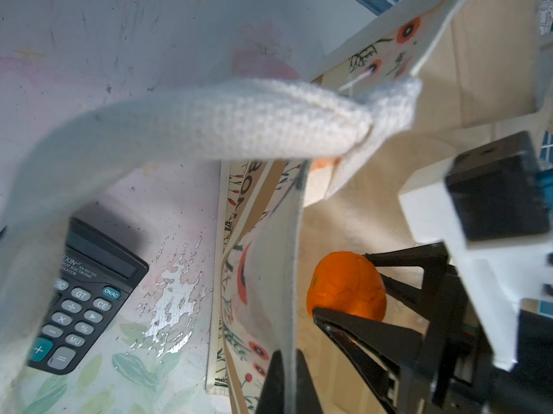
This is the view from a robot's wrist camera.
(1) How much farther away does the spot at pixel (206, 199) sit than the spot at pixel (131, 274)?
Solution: 6.3 cm
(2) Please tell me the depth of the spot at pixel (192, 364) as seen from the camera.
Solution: 31.4 cm
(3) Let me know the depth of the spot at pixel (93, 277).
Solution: 25.0 cm
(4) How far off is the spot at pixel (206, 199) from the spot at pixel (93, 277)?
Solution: 14.3 cm
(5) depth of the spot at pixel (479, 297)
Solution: 8.9 cm
